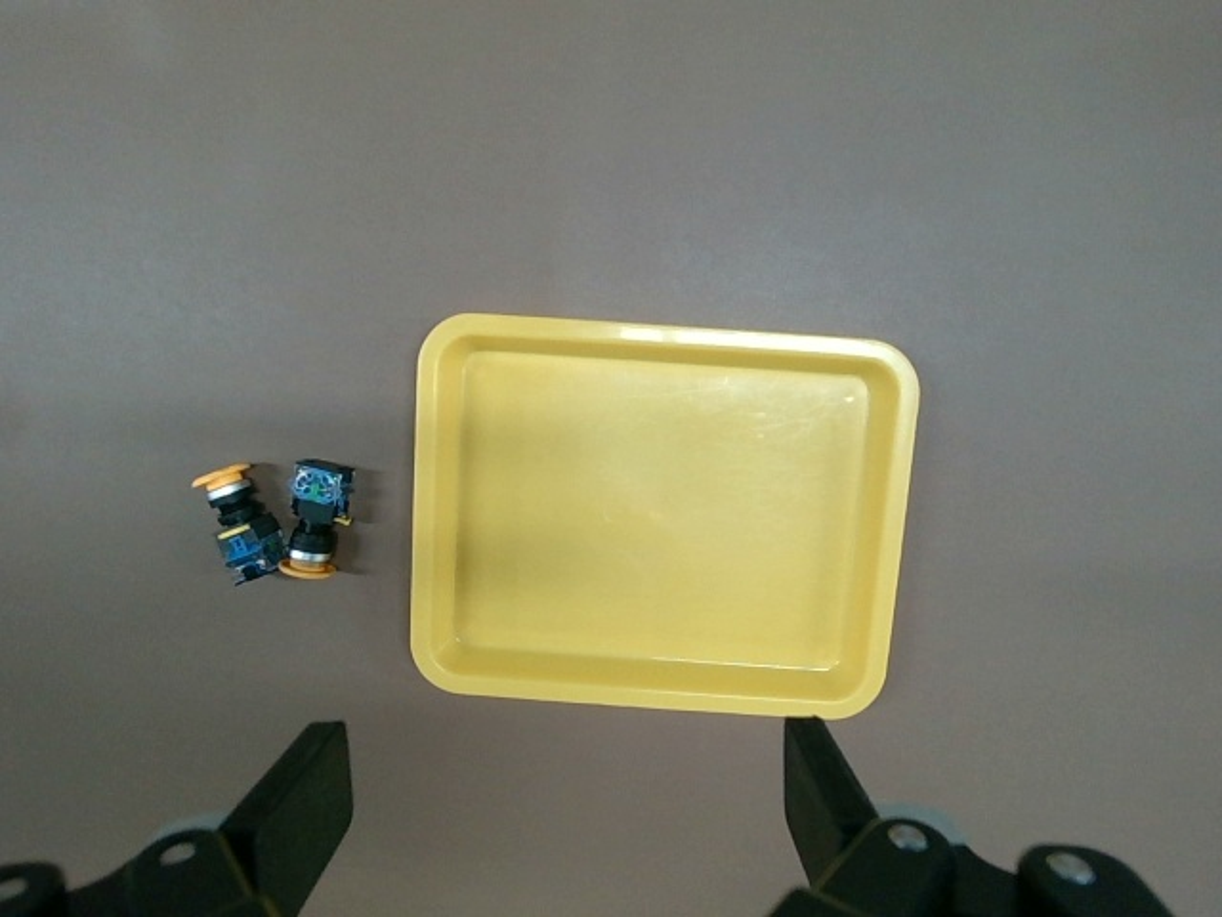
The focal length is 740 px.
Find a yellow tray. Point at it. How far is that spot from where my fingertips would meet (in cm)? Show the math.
Where the fingertips would meet: pixel (566, 730), depth ≈ 16.4 cm
Yellow tray: pixel (659, 511), depth ≈ 52.6 cm
Forward = object depth − fingertip depth = 52.6 − 16.4 = 36.2 cm
Right of the fingertips ≈ 4.2 cm
Down from the fingertips ≈ -2.5 cm
Total distance = √(forward² + right² + down²) = √(36.2² + 4.2² + (-2.5)²) = 36.5 cm
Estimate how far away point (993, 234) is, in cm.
49.5
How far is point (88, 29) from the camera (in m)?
0.494
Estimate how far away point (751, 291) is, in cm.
50.5
